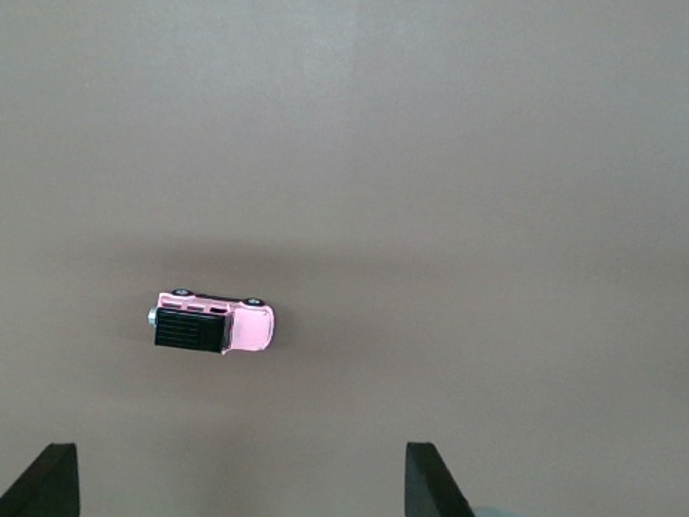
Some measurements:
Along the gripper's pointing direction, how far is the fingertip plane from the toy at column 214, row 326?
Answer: 404mm from the fingertips.
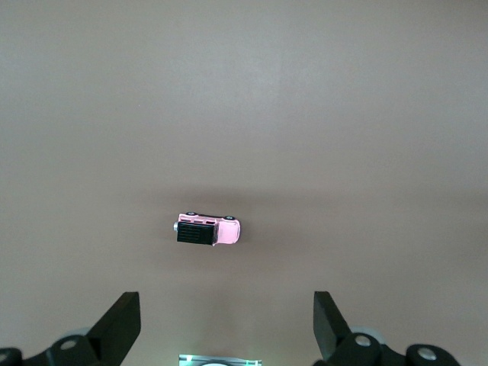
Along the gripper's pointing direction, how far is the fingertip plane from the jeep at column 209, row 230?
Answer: 407mm from the fingertips.
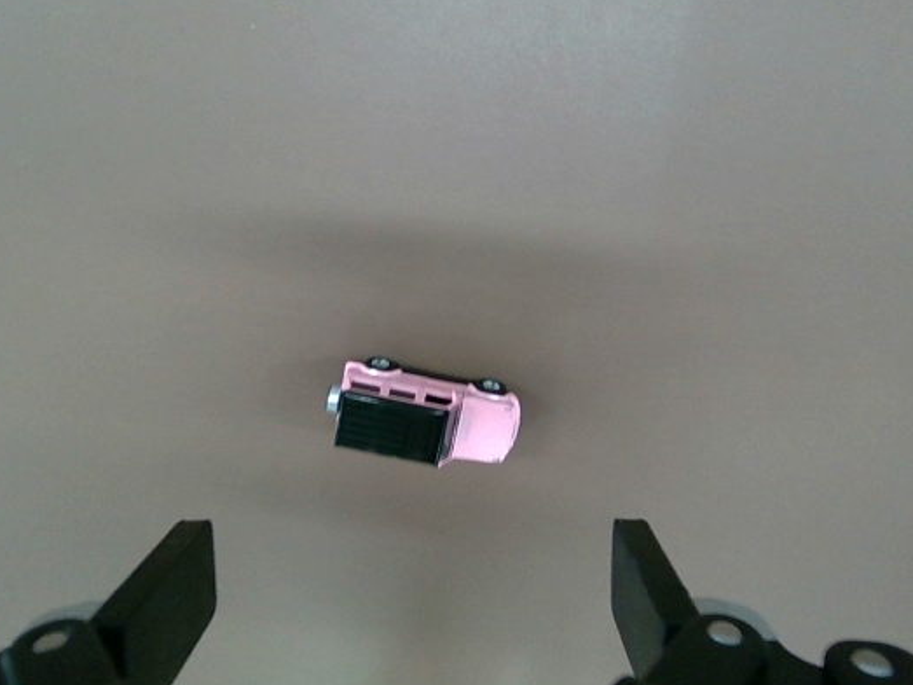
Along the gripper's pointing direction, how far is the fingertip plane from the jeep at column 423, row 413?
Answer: 270mm from the fingertips.
